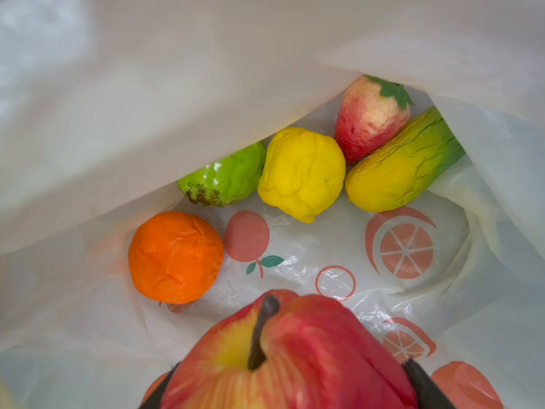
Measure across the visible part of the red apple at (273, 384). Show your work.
Real size ≈ 6.1 cm
Endpoints: (169, 384), (410, 384)
Size in the image = 410 - 169 = 241 px
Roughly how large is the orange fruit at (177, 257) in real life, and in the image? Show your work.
Real size ≈ 6.9 cm
Endpoints: (130, 246), (220, 268)
Size in the image = sqrt((220 - 130)^2 + (268 - 246)^2) = 93 px
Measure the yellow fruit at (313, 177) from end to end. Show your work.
Real size ≈ 6.0 cm
Endpoints: (265, 162), (342, 187)
Size in the image = sqrt((342 - 265)^2 + (187 - 162)^2) = 81 px
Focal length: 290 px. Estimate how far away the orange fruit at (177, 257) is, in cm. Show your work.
Depth = focal length * real size / size in the image = 290 * 6.9 / 93 = 21.5 cm
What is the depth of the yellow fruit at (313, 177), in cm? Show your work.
Depth = focal length * real size / size in the image = 290 * 6.0 / 81 = 21.5 cm
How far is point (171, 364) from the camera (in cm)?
25.2
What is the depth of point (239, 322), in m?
0.083
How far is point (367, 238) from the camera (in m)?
0.259
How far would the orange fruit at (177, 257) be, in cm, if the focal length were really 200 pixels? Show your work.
Depth = focal length * real size / size in the image = 200 * 6.9 / 93 = 14.8 cm
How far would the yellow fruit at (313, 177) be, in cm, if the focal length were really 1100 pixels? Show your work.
Depth = focal length * real size / size in the image = 1100 * 6.0 / 81 = 81.5 cm
